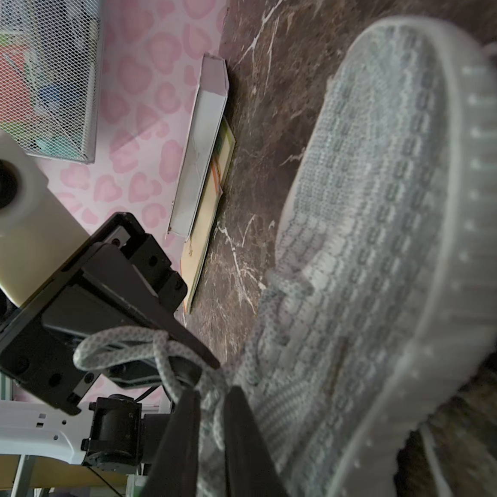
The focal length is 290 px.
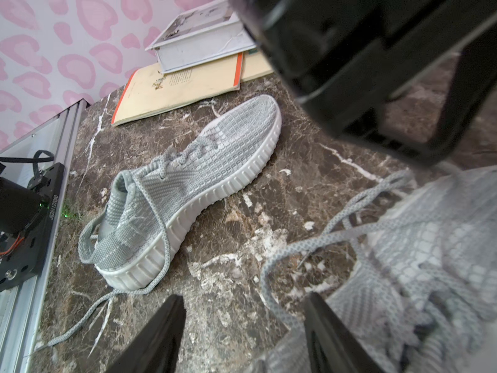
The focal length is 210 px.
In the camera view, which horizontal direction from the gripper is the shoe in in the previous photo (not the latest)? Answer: Right.
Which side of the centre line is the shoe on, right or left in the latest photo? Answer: Left.
